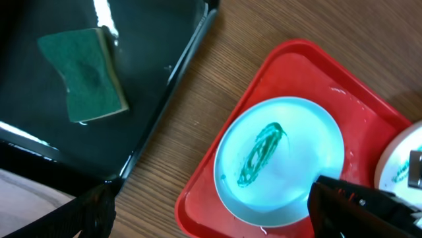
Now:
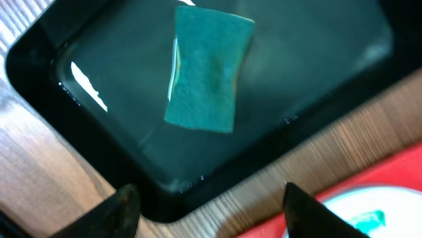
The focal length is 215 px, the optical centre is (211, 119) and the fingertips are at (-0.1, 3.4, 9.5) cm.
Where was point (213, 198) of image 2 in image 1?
[140, 166]
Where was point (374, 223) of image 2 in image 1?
[276, 134]
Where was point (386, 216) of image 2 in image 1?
[279, 124]
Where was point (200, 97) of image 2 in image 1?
[87, 94]
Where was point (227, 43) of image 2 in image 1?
[85, 50]
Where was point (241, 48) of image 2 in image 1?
[99, 49]
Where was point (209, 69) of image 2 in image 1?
[82, 73]
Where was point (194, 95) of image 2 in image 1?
[83, 95]
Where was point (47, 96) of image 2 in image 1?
out of view
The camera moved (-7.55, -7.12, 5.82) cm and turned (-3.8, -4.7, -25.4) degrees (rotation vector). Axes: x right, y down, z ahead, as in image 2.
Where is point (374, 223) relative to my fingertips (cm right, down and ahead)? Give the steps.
Same point in image 1: (276, 134)
Lens distortion: small
With the camera's turn undone = (276, 134) rotated by (3.8, 4.7, 25.4) degrees = (285, 151)
Shift in x = 285 - 374 = -89 px
Pixels from centre = 285 - 211 = 74 px
Depth = (focal length * move right - pixels from centre * move ahead) / shift = (215 * (-7.55) - 74 * 5.82) / (-89) = (-1623.25 - 430.68) / (-89) = -2053.93 / (-89) = 23.1 cm
Right of the camera ≈ 17.7 cm
Down from the camera ≈ 11.3 cm
From the fingertips = (right, down, depth) - fingertips = (17.7, 11.3, 23.1) - (-0.1, 3.4, 9.5) = (17.8, 7.9, 13.6) cm
Between the fingers? no
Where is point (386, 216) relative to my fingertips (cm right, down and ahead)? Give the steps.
Same point in image 1: (279, 124)
Lens distortion: small
With the camera's turn undone = (279, 124) rotated by (3.8, 4.7, 25.4) degrees = (292, 143)
Shift in x = 292 - 386 = -94 px
Pixels from centre = 292 - 211 = 81 px
Depth = (focal length * move right - pixels from centre * move ahead) / shift = (215 * (-7.55) - 81 * 5.82) / (-94) = (-1623.25 - 471.42) / (-94) = -2094.67 / (-94) = 22.3 cm
Right of the camera ≈ 18.4 cm
Down from the camera ≈ 10.1 cm
From the fingertips = (right, down, depth) - fingertips = (18.4, 10.1, 22.3) - (-0.1, 3.4, 9.5) = (18.5, 6.7, 12.8) cm
Between the fingers? no
